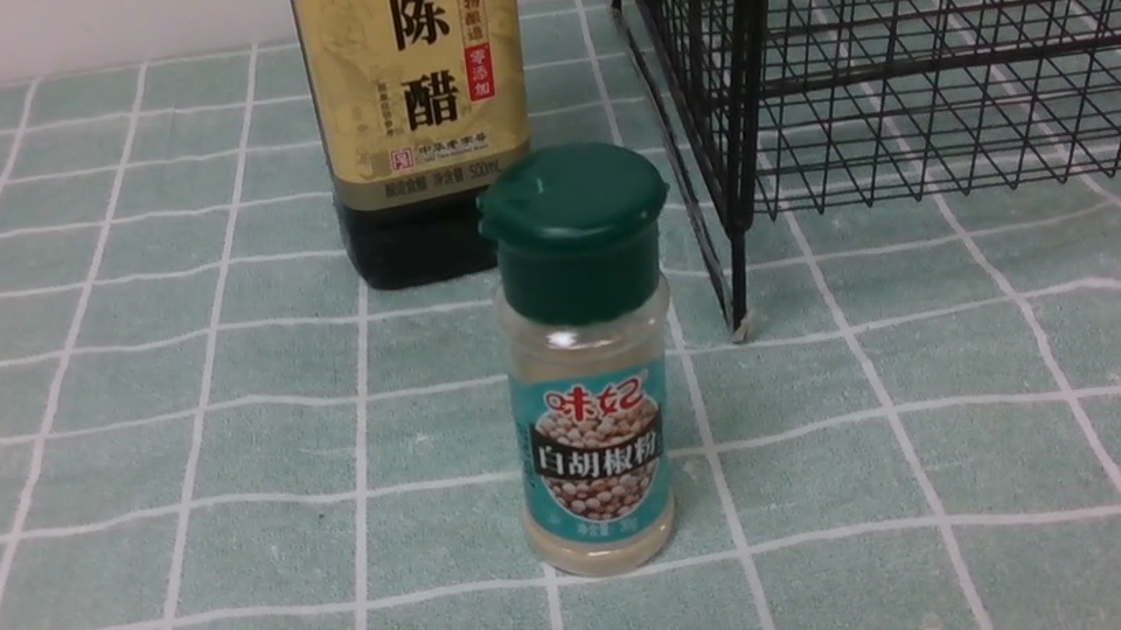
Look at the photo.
**To pick up the shaker at 585,361, how wide is it across? Reply in plain English.**
It's about 34 mm across.

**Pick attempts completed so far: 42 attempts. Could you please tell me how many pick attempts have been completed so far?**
42 attempts

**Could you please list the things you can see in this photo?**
I can see a small seasoning jar, a bottle with a gold label, and a black wire rack on a checked cloth.

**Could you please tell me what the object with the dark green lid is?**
It is a small jar of ground white pepper.

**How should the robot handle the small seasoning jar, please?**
Grip its body gently, keeping it upright.

